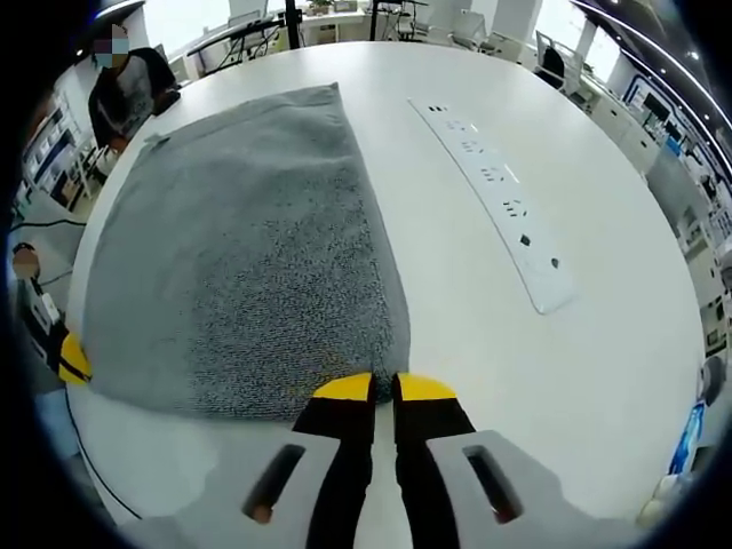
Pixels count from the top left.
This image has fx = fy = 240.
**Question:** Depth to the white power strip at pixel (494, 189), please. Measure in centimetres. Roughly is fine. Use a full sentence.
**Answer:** In camera coordinates, the white power strip at pixel (494, 189) has a depth of 19 cm.

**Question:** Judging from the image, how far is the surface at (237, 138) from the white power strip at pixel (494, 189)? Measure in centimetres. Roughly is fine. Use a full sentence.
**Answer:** The straight-line distance between the surface at (237, 138) and the white power strip at pixel (494, 189) is 27 cm.

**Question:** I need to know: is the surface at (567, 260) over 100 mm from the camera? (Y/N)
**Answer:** Y

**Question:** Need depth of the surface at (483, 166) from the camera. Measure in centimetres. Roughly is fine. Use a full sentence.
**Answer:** The surface at (483, 166) has a depth from the camera of 21 cm.

